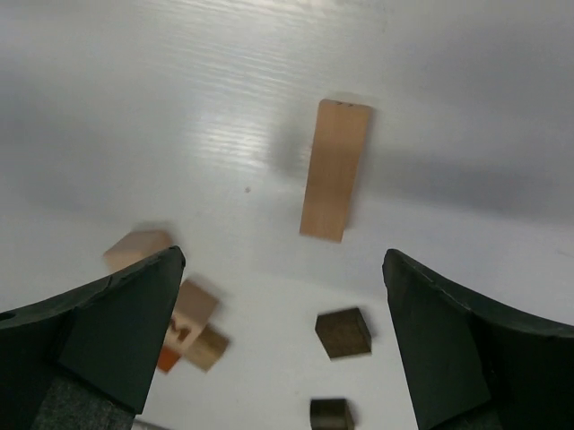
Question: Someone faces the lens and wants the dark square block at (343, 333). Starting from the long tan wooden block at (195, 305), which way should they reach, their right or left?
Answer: Left

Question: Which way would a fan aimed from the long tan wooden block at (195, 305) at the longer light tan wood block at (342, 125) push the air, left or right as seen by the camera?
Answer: Right

